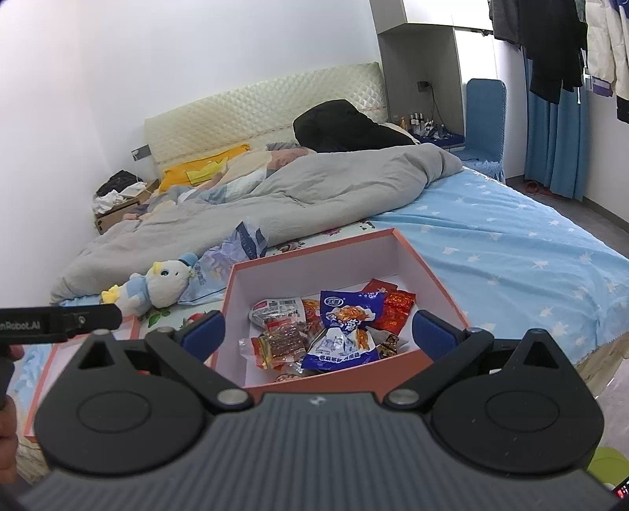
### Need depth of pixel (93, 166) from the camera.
Pixel (93, 166) sits about 1.70 m away.

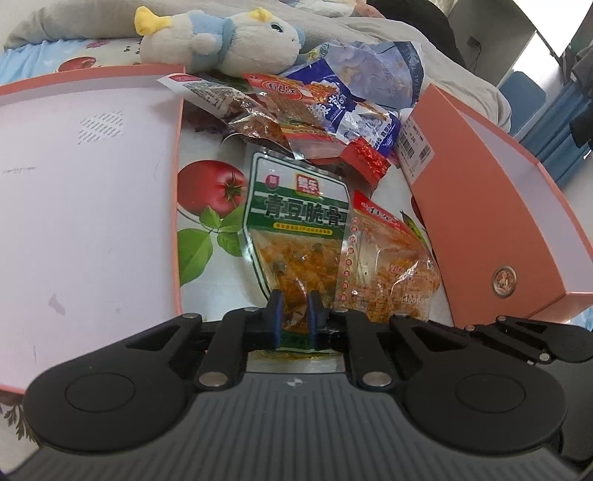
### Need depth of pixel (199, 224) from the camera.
Pixel (199, 224) sits about 0.20 m away.

